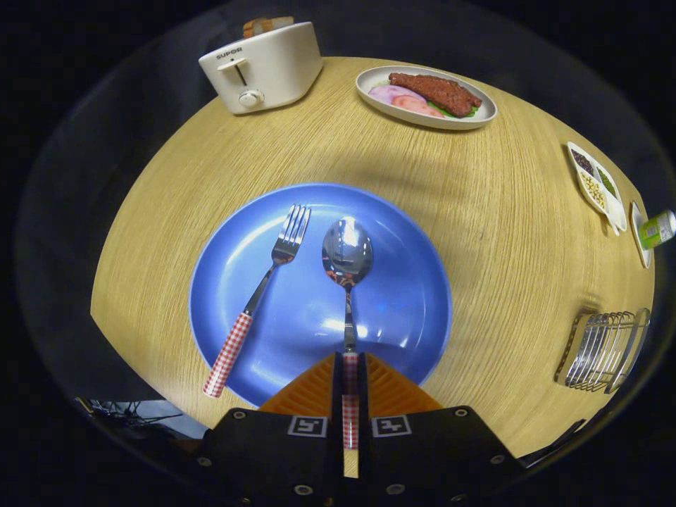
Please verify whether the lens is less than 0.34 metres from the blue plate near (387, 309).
Yes
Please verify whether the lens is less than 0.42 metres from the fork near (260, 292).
Yes
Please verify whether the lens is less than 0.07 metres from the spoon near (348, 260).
No
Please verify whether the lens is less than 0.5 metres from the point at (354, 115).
Yes
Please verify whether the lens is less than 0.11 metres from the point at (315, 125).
No
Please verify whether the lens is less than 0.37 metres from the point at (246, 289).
Yes
